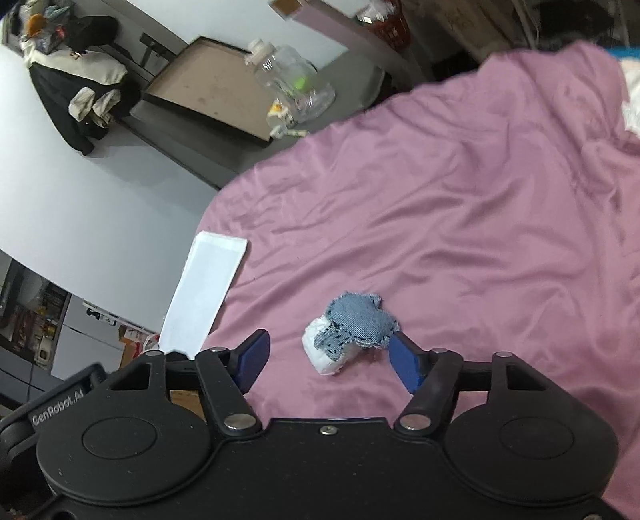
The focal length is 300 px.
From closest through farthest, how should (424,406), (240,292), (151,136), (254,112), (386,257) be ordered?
(424,406)
(386,257)
(240,292)
(254,112)
(151,136)

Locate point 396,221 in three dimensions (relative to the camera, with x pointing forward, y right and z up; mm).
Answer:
(277, 64, 40)

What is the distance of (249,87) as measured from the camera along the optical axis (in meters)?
0.781

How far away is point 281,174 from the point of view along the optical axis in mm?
502

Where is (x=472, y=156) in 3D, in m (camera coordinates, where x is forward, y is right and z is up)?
(0.255, 0.141, 0.106)

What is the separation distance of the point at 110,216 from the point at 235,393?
163.5 centimetres

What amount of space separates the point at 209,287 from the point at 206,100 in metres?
0.568

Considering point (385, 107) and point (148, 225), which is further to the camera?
point (148, 225)

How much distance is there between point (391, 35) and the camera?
0.473m

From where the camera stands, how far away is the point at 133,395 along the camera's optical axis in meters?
0.057

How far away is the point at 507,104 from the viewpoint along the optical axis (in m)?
0.246

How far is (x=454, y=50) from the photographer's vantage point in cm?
62.3

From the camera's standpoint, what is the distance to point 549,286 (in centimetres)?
16.7

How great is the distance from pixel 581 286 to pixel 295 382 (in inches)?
10.31

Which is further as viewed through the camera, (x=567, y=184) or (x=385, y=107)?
(x=385, y=107)

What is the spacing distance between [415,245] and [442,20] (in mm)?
600

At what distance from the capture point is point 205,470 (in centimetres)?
4.1

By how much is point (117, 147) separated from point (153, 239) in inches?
22.66

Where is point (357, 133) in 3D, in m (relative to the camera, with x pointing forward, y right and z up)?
(0.378, 0.038, 0.177)

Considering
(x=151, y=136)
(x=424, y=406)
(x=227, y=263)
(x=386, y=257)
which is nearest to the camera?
(x=424, y=406)

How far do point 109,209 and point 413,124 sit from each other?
1547 mm

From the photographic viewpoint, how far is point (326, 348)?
8.95 inches
